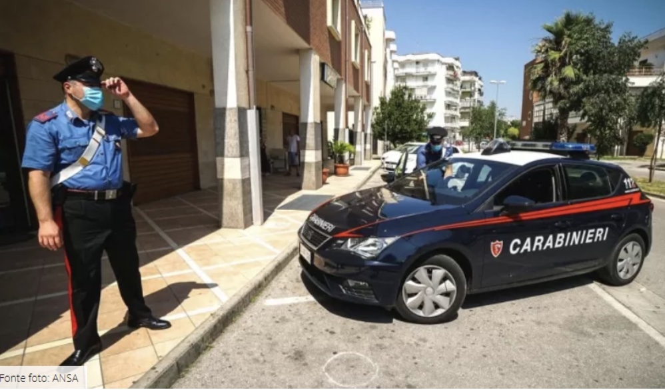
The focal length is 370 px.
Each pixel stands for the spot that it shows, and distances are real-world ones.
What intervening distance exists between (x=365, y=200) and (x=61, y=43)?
580 cm

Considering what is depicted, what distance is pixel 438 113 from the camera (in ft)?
254

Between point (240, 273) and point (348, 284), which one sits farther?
point (240, 273)

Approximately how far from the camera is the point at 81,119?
2.46m

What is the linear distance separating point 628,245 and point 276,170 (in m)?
12.9

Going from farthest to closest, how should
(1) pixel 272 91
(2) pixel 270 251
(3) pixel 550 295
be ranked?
(1) pixel 272 91 > (2) pixel 270 251 > (3) pixel 550 295

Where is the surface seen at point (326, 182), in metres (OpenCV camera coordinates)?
(-0.19, -0.43, 12.55)

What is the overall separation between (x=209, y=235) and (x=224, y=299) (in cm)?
239

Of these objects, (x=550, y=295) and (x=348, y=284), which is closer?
(x=348, y=284)

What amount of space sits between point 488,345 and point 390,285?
0.92m

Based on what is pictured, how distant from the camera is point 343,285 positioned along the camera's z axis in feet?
10.6

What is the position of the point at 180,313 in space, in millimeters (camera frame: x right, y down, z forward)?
(-1360, 1060, 3312)

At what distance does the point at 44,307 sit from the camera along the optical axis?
11.1 ft

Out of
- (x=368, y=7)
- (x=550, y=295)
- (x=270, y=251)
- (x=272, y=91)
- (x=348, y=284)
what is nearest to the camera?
(x=348, y=284)

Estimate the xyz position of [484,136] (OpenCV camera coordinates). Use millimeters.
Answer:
(25098, -9666, 61125)

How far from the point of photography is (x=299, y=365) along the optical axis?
8.99 feet

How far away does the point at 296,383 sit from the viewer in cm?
253

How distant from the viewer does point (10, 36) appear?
17.3 ft

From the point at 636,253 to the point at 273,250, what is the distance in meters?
4.44

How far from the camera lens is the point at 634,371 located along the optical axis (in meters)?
2.73

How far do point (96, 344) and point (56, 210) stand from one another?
1013mm

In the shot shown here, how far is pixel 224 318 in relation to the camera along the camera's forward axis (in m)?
3.26

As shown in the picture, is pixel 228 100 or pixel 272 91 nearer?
pixel 228 100
